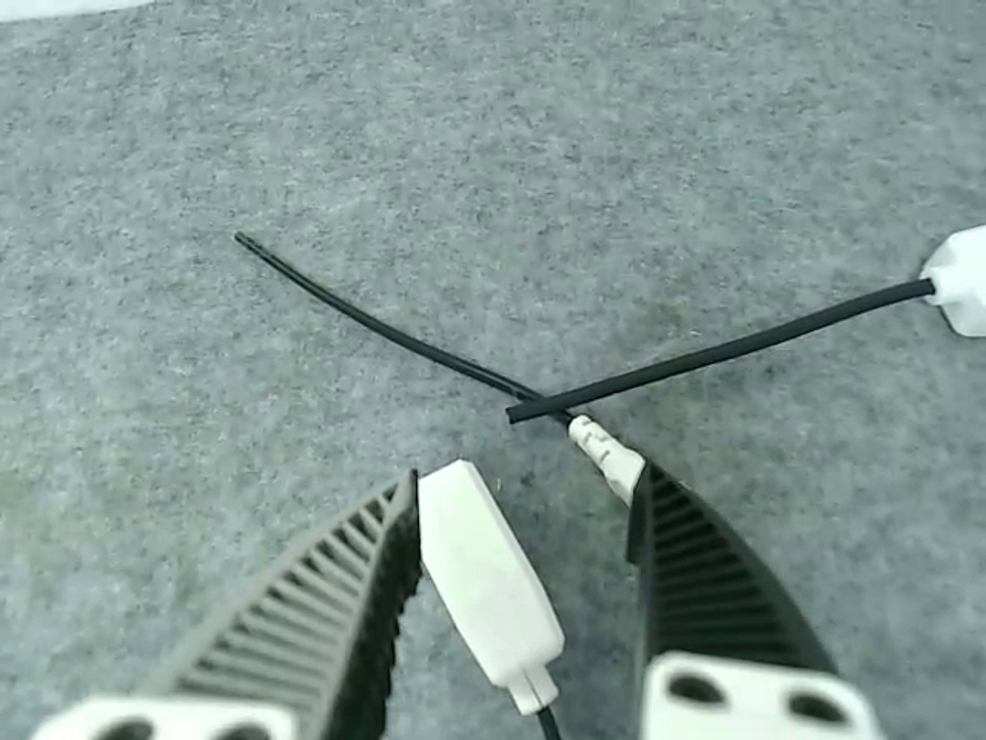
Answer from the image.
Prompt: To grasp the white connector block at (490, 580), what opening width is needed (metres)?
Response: 0.021 m

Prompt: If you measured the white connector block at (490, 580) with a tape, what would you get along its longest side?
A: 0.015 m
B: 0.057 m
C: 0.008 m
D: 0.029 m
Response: B

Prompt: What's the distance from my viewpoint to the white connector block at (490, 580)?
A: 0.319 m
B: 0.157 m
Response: B

